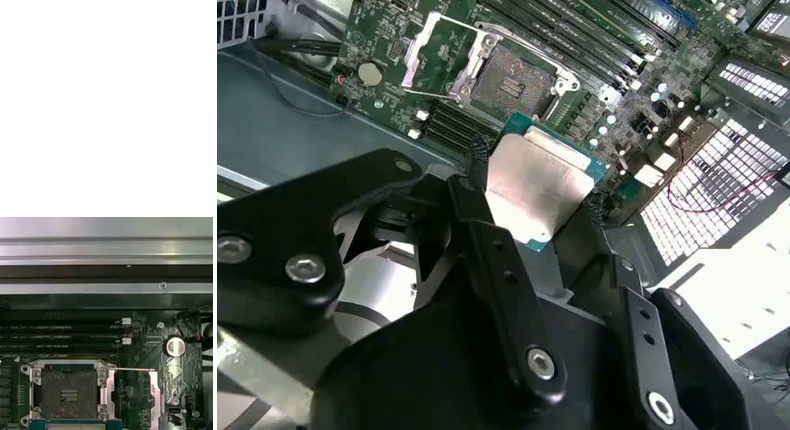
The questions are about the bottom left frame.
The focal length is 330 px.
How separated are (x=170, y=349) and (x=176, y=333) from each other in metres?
0.020

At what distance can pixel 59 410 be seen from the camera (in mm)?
337

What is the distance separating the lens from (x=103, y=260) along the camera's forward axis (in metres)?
0.384

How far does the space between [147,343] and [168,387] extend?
5.1 cm

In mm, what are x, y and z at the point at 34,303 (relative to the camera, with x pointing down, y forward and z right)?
(-20, 317, -71)

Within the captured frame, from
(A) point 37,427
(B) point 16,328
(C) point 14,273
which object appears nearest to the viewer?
(A) point 37,427

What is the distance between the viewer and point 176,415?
1.174 feet

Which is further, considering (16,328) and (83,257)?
(83,257)

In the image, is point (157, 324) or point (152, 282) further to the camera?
point (157, 324)

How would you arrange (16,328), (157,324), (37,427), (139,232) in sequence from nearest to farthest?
(37,427)
(16,328)
(157,324)
(139,232)

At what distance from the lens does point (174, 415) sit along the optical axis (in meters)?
0.357

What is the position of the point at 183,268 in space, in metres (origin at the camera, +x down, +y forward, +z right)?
(-0.035, 0.214, 0.047)

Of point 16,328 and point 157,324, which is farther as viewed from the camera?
point 157,324

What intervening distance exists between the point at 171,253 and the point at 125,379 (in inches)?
6.23

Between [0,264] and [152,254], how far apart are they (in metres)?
0.177

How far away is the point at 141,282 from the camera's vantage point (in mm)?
210

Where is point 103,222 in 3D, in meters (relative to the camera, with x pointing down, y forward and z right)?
(-0.119, 0.390, -0.004)

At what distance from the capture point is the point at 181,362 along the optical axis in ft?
1.192

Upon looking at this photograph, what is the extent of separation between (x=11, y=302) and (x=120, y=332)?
0.118m

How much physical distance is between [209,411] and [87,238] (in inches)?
9.42

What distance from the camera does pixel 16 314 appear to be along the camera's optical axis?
1.125ft

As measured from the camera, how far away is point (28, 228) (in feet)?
1.238

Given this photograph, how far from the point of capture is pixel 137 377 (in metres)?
0.355
